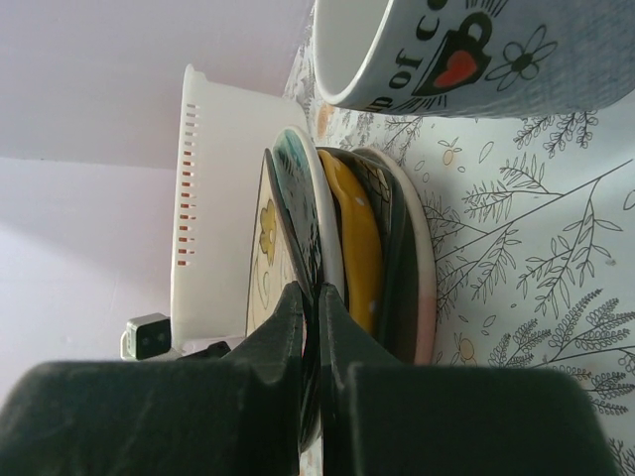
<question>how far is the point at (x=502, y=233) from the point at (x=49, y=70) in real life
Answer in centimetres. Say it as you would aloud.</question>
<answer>Seventy-two centimetres</answer>
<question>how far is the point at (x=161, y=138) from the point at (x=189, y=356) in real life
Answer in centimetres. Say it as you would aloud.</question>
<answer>Fifty-nine centimetres</answer>
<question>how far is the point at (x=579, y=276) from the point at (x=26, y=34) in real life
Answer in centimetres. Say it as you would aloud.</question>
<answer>Seventy centimetres</answer>
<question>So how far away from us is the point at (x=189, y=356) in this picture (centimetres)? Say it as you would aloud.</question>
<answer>Forty-two centimetres</answer>
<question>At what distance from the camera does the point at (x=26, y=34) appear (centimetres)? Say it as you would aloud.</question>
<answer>Fifty-three centimetres</answer>
